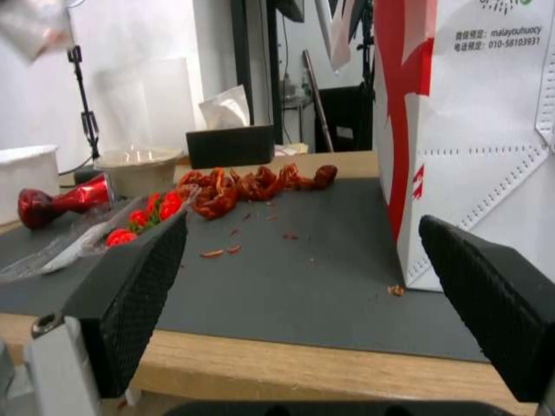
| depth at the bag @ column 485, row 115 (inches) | 8.5 |
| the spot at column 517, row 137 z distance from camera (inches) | 8.5 |
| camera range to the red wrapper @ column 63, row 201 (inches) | 19.3 |
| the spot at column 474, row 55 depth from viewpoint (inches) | 8.2 |
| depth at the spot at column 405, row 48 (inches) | 9.8 |
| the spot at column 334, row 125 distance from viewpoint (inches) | 108.3 |
